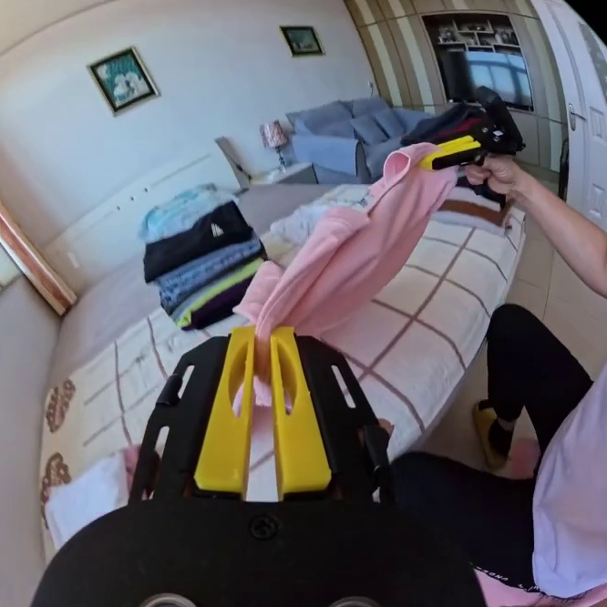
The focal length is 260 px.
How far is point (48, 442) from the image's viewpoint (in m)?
0.548

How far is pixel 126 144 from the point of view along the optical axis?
1.610 metres

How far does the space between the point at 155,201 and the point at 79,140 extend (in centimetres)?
90.5

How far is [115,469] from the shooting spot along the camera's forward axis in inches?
13.47

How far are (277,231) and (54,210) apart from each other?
6.386 ft

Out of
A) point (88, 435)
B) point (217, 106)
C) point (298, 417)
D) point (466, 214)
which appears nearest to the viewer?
point (298, 417)

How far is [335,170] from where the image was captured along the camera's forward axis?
2329 mm

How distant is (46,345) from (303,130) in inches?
115.66

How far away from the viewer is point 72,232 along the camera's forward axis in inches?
59.47

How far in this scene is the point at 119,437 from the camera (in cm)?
54.2

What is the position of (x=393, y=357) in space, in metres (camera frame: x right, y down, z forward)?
(0.204, 0.116, 0.555)

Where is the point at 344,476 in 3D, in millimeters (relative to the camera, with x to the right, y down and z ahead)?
(13, 46, 60)

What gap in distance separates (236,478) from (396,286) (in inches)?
28.76

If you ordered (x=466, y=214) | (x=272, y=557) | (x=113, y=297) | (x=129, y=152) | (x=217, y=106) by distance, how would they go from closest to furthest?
(x=272, y=557), (x=466, y=214), (x=113, y=297), (x=129, y=152), (x=217, y=106)

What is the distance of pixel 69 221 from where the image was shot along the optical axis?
1491mm

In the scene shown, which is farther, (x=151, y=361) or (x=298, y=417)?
(x=151, y=361)

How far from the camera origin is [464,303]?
2.066 feet

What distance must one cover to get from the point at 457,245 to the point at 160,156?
231.8cm

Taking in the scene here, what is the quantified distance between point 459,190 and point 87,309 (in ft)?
6.996

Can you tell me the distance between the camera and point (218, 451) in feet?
0.203

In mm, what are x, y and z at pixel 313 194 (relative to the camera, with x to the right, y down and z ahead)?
(81, -671, 1526)

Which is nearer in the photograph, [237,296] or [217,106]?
[237,296]

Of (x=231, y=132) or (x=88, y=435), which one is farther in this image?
(x=231, y=132)
